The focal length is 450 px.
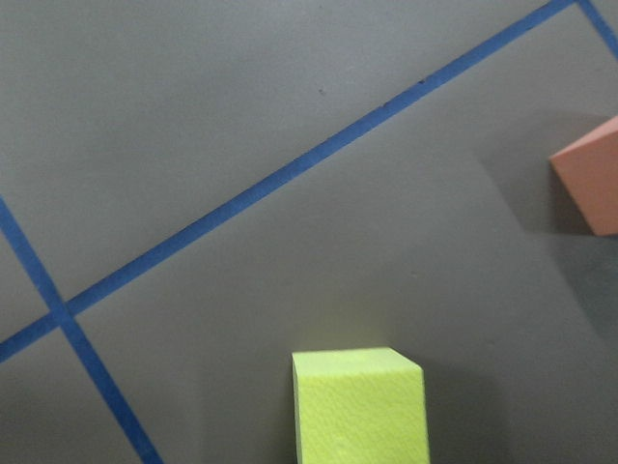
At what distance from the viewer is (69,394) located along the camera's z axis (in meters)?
0.258

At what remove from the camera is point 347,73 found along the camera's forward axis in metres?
0.291

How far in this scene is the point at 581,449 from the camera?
276 mm

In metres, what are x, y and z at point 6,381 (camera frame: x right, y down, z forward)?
(-0.174, 0.084, 0.256)

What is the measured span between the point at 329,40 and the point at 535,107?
143mm

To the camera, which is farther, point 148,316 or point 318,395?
point 148,316

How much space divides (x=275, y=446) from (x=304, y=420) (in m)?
0.072

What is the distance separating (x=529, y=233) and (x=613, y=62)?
137 mm

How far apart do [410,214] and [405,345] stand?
82 millimetres

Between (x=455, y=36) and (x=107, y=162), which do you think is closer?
(x=107, y=162)

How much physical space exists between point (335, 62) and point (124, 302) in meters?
0.199

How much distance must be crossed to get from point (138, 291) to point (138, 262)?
0.017 metres

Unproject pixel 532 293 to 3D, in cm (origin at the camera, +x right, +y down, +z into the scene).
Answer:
(14.1, 3.7, 28.4)

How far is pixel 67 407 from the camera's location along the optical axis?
0.257 metres

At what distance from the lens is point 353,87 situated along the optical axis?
0.953 ft

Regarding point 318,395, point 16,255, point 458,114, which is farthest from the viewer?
point 458,114

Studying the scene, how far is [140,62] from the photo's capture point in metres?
0.282

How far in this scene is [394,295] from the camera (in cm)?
27.8

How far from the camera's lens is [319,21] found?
294 millimetres

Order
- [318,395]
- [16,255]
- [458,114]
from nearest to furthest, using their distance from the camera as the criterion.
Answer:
1. [318,395]
2. [16,255]
3. [458,114]

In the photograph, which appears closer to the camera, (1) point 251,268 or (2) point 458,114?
(1) point 251,268

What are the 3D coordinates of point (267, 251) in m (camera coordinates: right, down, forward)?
(-0.025, 0.011, 0.275)

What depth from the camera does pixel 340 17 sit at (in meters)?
0.296
